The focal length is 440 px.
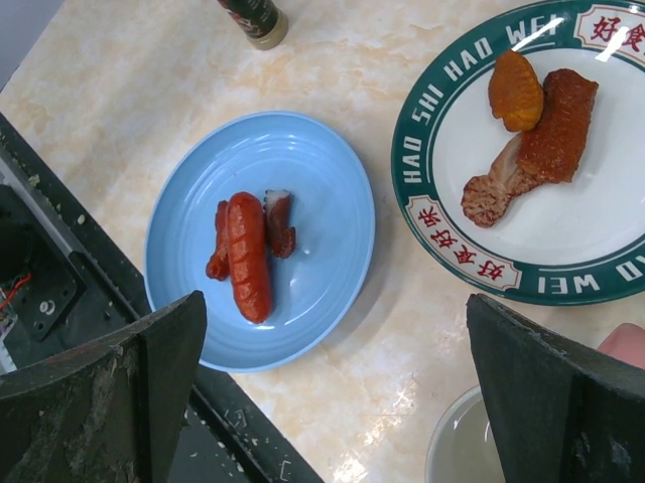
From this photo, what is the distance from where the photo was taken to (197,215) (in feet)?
1.23

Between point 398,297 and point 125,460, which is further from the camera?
point 398,297

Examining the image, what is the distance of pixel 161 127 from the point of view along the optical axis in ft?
1.42

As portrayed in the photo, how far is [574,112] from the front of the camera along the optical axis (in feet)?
0.81

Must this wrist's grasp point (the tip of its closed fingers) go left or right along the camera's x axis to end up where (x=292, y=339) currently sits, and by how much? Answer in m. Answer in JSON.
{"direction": "left", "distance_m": 0.025}

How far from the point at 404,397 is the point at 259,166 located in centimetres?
21.1

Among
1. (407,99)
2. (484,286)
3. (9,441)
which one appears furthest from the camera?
(407,99)

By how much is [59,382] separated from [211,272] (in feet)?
0.88

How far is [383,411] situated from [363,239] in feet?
0.37

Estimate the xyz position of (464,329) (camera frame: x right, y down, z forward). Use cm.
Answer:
(9.1, 5.6, 27.3)

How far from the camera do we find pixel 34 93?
1.776 ft

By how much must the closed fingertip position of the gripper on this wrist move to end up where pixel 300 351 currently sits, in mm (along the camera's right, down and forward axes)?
(-18, 51, 137)

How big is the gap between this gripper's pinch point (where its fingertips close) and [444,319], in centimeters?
15.4

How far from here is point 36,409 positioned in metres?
0.07

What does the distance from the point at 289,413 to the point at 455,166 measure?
0.21 meters

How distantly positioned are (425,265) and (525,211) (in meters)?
0.07

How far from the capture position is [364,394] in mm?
290

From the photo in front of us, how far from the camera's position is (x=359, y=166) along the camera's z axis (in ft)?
0.98

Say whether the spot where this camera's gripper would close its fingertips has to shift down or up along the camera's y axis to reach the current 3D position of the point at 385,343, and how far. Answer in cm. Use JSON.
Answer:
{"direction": "down", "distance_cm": 4.8}

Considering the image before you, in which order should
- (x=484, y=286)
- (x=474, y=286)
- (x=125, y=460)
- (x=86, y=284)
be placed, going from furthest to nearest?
(x=86, y=284) → (x=474, y=286) → (x=484, y=286) → (x=125, y=460)

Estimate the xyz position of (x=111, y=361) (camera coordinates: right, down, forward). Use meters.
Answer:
(-0.043, 0.025, 0.091)

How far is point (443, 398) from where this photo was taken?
0.882 ft

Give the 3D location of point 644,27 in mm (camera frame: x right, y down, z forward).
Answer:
(196, -130, 252)

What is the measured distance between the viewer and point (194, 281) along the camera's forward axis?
363 millimetres

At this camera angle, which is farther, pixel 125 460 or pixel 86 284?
pixel 86 284

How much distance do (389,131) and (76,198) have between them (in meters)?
0.34

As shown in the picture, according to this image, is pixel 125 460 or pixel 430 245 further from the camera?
pixel 430 245
